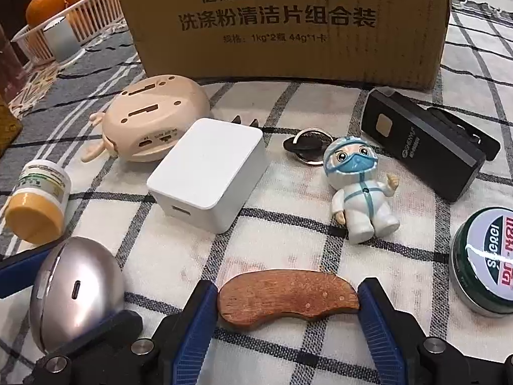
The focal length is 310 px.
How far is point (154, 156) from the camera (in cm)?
16.5
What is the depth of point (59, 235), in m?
0.15
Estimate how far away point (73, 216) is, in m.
0.17
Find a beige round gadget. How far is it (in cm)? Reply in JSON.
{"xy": [151, 114], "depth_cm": 16.0}
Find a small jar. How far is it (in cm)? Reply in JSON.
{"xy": [498, 255], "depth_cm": 10.7}
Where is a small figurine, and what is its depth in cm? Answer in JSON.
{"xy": [361, 207], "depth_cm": 13.1}
